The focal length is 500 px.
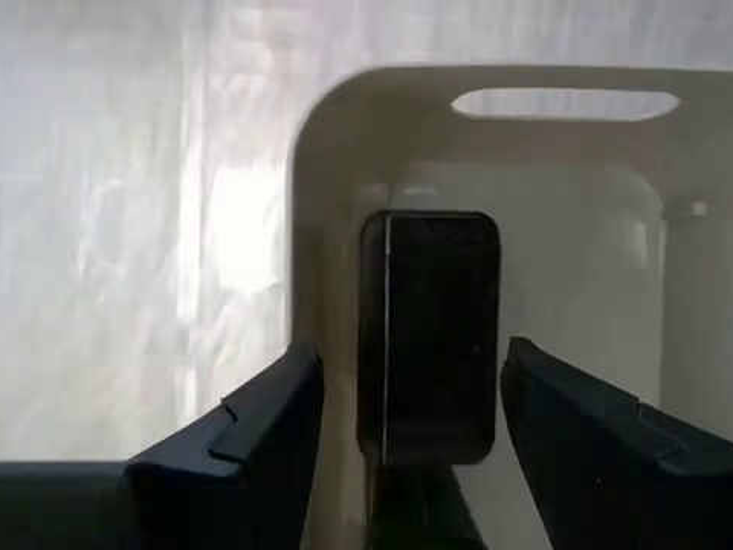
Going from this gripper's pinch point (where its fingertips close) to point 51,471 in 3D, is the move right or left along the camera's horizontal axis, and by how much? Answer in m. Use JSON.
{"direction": "left", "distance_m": 0.032}

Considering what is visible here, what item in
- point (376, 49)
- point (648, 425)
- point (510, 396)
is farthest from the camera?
point (376, 49)

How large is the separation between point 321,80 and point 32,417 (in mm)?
178

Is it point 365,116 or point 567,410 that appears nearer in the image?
point 567,410

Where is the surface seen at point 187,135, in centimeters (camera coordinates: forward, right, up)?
(19.2, -7.0, 5.4)

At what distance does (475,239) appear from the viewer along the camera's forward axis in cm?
10.9

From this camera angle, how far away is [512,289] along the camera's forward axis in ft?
0.63

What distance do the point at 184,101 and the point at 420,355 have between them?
145mm

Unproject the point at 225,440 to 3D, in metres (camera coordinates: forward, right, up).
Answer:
(0.063, -0.018, -0.021)

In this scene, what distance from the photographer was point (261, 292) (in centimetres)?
19.4

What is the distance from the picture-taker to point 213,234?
0.634 ft

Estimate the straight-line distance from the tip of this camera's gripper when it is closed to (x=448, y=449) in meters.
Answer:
0.02

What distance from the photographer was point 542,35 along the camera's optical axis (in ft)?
0.62

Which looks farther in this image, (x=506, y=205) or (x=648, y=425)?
(x=506, y=205)

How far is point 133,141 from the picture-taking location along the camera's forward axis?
19.2 cm

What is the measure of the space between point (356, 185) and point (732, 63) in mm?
152

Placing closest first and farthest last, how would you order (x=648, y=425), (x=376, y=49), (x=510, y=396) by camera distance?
(x=648, y=425), (x=510, y=396), (x=376, y=49)

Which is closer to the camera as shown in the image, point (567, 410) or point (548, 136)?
point (567, 410)

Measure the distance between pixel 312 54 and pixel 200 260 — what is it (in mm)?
91

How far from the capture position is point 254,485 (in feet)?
0.20

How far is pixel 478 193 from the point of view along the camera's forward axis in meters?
0.19

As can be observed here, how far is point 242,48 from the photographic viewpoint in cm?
19.0

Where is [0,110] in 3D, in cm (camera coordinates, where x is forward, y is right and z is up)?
(19.2, -14.4, 6.5)

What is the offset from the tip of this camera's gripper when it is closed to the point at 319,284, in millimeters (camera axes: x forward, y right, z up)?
(84, -28, 16)

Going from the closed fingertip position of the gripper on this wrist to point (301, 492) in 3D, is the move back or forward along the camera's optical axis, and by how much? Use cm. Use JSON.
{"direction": "back", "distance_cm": 2.6}

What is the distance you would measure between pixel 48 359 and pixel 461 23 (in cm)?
21.0

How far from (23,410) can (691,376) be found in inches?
10.56
